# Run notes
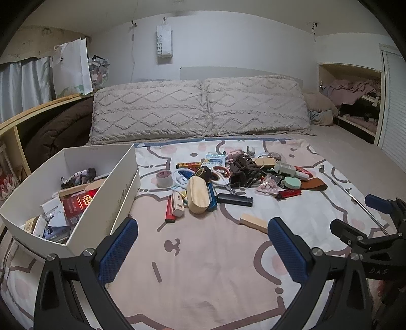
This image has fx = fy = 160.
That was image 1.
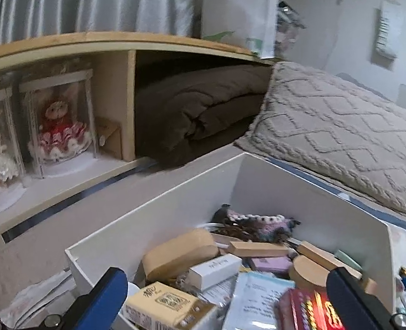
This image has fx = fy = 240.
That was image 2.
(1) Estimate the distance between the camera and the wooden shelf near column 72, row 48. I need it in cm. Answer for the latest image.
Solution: 31.7
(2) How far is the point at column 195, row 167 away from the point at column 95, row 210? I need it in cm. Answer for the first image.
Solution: 31.6
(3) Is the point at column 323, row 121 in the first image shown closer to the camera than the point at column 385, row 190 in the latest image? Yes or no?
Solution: no
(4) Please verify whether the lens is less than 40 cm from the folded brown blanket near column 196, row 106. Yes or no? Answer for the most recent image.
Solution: no
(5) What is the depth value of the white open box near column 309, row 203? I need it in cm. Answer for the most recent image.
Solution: 33.3
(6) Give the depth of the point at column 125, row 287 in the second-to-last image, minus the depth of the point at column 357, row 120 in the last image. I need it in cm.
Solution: -45.9
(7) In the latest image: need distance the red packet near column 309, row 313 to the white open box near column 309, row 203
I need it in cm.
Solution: 19.8
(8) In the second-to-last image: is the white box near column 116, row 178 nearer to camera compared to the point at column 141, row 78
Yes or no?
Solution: yes
